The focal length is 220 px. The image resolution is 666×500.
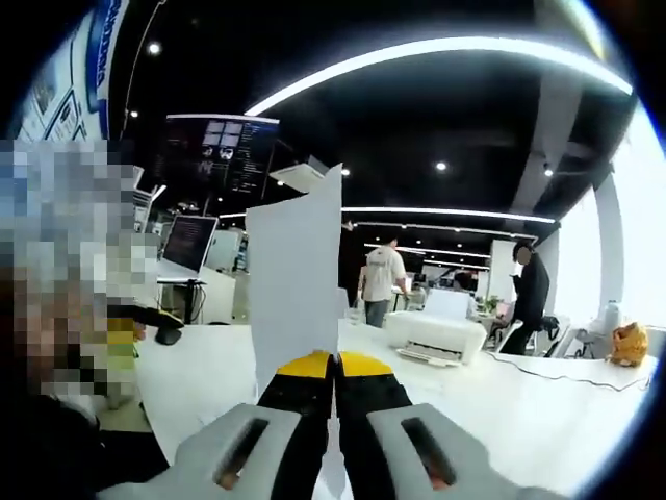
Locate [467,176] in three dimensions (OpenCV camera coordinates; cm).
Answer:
(210.6, -119.5, 282.1)

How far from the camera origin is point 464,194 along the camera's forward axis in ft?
10.917

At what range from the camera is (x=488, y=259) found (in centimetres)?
488.4

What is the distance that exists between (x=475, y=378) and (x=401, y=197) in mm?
4060

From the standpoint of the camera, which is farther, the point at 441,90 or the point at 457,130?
the point at 457,130

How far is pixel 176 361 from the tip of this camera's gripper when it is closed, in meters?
0.456

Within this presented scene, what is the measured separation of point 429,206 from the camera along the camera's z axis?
13.777 ft

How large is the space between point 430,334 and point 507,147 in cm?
269.0

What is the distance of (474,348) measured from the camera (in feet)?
2.095

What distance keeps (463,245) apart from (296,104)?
5.443m

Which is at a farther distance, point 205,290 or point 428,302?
point 205,290

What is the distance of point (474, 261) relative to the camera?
513.0cm

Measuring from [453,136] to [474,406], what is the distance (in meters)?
2.797

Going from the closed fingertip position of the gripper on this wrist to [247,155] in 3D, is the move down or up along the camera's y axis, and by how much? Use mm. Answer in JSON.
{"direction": "up", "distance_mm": 452}

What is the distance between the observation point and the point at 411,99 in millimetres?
1800

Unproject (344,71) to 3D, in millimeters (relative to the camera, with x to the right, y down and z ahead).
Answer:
(92, -1432, 1291)

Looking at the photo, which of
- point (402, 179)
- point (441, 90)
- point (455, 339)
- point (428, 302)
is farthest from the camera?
point (402, 179)

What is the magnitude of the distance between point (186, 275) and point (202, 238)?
166 millimetres

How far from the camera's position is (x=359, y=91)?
1866mm

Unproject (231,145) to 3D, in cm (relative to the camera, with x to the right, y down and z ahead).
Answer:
(-42.2, -44.6, 76.1)

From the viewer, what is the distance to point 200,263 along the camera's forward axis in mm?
719

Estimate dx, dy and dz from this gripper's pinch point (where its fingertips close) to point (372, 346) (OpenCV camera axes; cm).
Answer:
(14.5, 32.4, 69.5)

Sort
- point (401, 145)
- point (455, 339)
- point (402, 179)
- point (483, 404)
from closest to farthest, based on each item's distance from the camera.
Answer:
1. point (483, 404)
2. point (455, 339)
3. point (401, 145)
4. point (402, 179)

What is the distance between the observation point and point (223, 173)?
2.564ft

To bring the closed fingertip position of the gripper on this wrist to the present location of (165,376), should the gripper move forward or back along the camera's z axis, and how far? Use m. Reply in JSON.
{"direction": "forward", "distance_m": 0.150}

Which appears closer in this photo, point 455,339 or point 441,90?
point 455,339

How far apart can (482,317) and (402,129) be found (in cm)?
288.0
